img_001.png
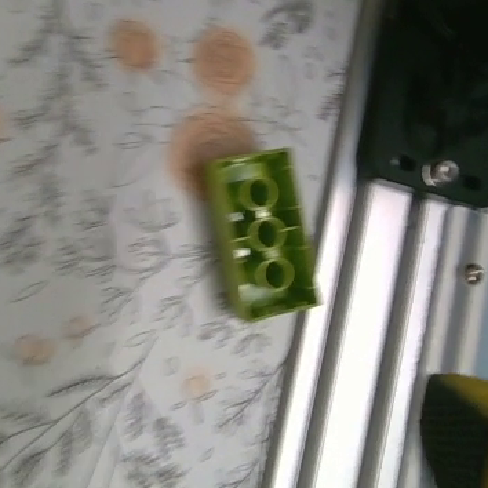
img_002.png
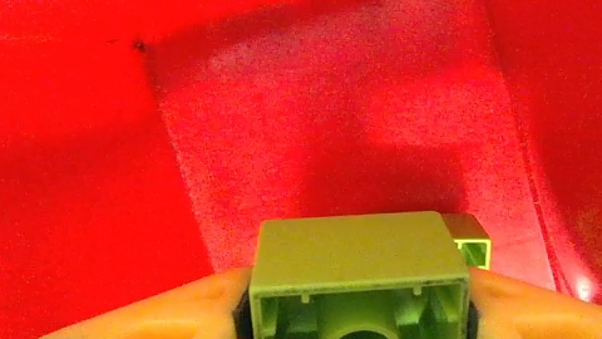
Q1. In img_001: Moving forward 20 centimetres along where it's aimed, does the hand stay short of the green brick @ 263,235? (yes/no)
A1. No.

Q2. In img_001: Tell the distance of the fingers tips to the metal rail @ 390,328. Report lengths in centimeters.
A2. ~17.5 centimetres.

